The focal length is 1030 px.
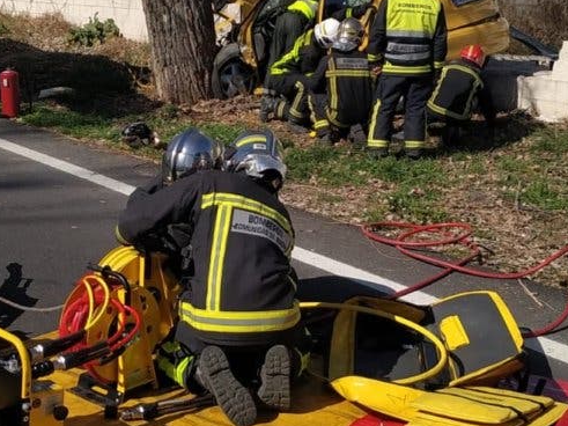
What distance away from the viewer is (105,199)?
8.15 metres

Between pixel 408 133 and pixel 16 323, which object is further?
pixel 408 133

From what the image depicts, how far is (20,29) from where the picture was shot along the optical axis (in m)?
18.7

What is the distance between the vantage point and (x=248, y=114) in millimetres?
11397

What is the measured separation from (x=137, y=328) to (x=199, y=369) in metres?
0.33

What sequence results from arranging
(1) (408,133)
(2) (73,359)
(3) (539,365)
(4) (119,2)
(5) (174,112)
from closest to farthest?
(2) (73,359) → (3) (539,365) → (1) (408,133) → (5) (174,112) → (4) (119,2)

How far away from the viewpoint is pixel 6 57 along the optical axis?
1588cm

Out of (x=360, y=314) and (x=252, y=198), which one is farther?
(x=360, y=314)

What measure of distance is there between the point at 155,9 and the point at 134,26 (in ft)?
15.7

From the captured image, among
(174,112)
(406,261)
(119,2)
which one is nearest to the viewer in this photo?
(406,261)

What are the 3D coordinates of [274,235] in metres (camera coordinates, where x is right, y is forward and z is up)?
(-0.04, 4.43, -0.10)

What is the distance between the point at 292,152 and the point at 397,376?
498 cm

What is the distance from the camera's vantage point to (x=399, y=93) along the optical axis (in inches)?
367

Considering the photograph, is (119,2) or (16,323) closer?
(16,323)

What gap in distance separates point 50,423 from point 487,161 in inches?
235

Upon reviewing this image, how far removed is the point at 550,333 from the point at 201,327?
2160 mm

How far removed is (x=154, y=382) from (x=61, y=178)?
4.51 meters

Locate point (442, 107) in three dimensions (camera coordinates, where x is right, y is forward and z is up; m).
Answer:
(1.42, 9.37, 0.95)

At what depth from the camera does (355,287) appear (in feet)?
20.4

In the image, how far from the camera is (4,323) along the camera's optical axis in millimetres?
5321

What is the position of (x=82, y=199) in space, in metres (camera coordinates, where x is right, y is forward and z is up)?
(-1.60, 8.12, 0.11)

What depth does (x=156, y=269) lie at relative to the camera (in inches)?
184

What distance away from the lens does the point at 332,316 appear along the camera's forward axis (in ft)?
16.8
